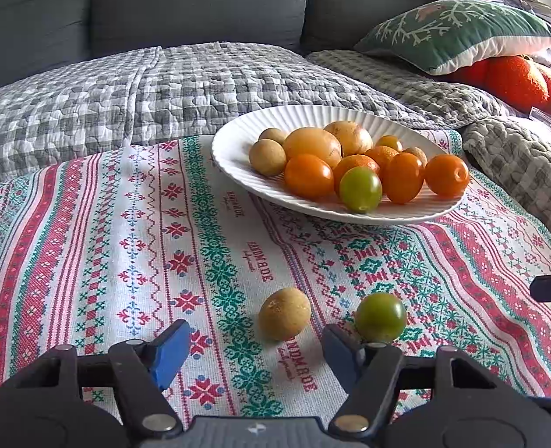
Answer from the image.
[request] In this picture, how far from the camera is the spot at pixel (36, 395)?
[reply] 5.4 cm
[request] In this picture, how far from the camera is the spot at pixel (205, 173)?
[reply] 28.6 cm
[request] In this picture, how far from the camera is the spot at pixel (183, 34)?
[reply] 67.7 cm
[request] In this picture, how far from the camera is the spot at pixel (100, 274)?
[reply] 17.8 cm
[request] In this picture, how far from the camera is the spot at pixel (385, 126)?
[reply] 32.4 cm
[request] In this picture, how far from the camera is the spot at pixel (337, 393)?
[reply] 13.7 cm
